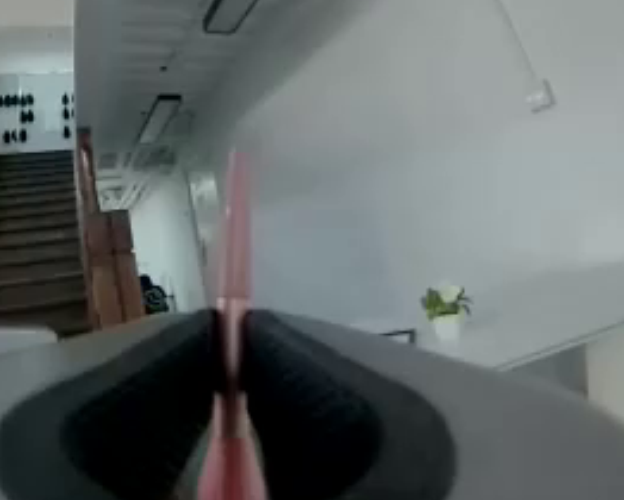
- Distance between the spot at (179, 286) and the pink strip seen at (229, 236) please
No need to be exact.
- Just about 5.9 m.
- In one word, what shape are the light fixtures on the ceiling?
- Rectangular
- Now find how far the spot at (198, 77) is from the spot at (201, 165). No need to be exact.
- Straight line: 1.2 m.
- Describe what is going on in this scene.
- A gripper with dark, textured fingertips is holding a thin pink object upright in a bright indoor space. Behind it are a pale wall and a white-flowered plant in a white pot. On the left there is a staircase, with reddish-brown woodwork beside it.
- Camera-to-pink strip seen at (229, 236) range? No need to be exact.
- I'd estimate 0.1 m.
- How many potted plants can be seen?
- Just one.
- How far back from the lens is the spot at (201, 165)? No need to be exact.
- About 3.9 m from the camera.
